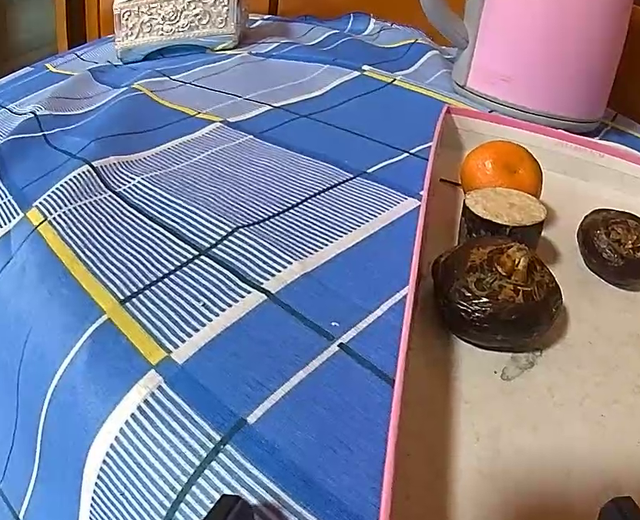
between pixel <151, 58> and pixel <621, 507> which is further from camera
Pixel <151, 58>.

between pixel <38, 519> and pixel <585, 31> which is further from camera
Pixel <585, 31>.

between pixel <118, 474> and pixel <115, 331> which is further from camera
Pixel <115, 331>.

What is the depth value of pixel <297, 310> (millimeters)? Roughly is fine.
175 millimeters.

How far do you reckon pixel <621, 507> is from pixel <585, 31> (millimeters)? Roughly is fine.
365 millimeters.

